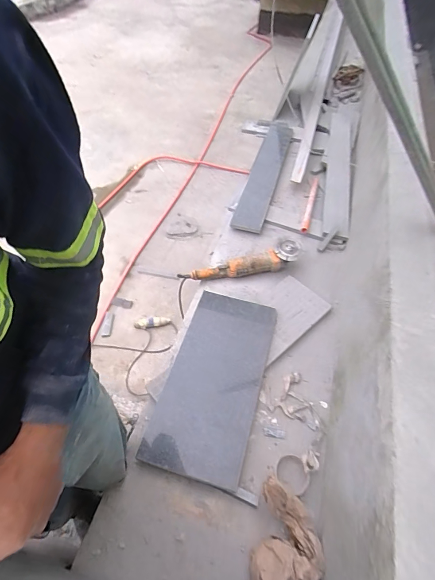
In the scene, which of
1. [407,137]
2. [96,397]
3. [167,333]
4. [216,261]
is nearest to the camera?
[96,397]

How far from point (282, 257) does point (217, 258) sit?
25.8 centimetres

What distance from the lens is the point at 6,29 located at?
0.498 feet

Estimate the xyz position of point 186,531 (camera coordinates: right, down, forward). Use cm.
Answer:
(-6.7, 51.6, 70.2)

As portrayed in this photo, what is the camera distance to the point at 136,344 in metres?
1.824

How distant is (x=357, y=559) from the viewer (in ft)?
1.635

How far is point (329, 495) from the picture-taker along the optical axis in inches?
27.14

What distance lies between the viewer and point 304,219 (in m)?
1.386

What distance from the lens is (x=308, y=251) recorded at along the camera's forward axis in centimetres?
128.1

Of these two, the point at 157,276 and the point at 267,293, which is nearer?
the point at 267,293

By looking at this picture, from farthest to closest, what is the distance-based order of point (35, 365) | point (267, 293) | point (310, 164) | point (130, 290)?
point (130, 290) → point (310, 164) → point (267, 293) → point (35, 365)

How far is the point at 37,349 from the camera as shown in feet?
1.142

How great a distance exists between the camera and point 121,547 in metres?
0.683

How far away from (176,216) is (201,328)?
68.34 inches

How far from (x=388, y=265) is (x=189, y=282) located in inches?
56.49

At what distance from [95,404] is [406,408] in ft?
1.645

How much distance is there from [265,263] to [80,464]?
0.794 metres

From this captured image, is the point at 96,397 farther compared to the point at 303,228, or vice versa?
the point at 303,228

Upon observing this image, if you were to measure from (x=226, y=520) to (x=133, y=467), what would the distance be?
23.8 centimetres

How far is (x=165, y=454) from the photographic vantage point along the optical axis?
30.01 inches

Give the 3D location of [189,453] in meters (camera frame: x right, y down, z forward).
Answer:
(-0.065, 0.379, 0.761)

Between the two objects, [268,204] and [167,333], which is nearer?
[268,204]

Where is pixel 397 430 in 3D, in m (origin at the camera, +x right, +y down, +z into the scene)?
(0.274, 0.214, 0.501)
